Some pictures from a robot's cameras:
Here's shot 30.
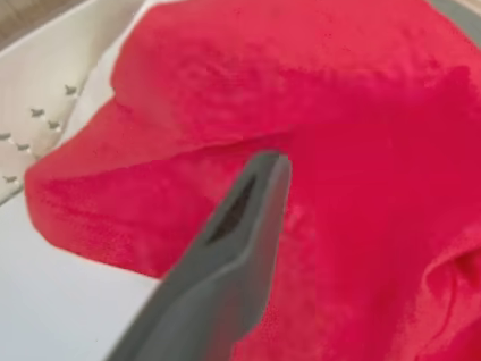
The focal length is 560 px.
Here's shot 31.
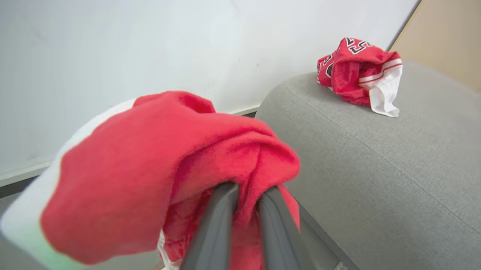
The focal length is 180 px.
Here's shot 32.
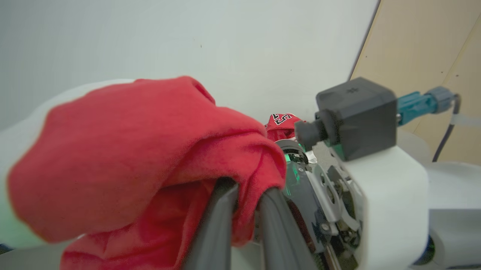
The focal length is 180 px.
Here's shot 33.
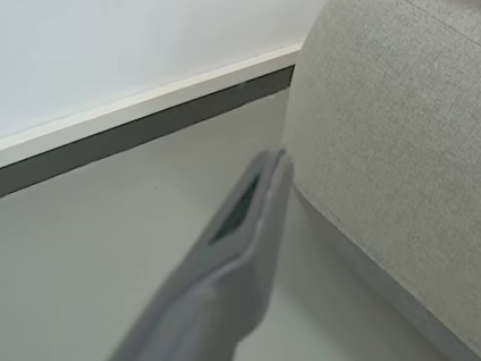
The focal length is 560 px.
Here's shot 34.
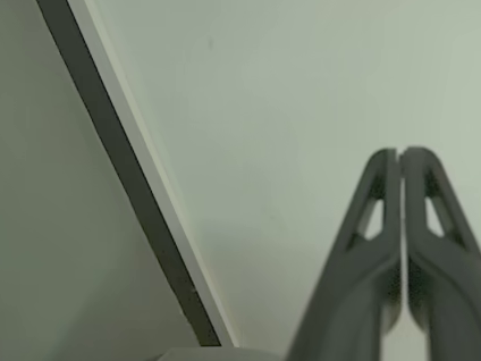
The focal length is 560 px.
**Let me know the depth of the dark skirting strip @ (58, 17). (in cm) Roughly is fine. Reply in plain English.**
In this image, the depth of the dark skirting strip @ (58, 17) is roughly 73 cm.

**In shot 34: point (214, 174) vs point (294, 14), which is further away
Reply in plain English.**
Of the two, point (214, 174) and point (294, 14), the farther is point (214, 174).

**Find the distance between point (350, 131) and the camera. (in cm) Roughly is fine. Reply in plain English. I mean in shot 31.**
Looking through the camera, point (350, 131) is about 36 cm away.

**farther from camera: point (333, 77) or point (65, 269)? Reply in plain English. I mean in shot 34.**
Measured from the camera, the farther of point (333, 77) and point (65, 269) is point (65, 269).

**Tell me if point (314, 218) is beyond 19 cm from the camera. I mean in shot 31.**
yep

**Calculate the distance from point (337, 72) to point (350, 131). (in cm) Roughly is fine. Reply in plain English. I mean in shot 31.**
Straight-line distance, point (337, 72) to point (350, 131): 12 cm.

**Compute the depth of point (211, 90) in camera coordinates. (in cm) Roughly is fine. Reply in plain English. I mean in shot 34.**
Point (211, 90) appears at a camera distance of 74 cm.

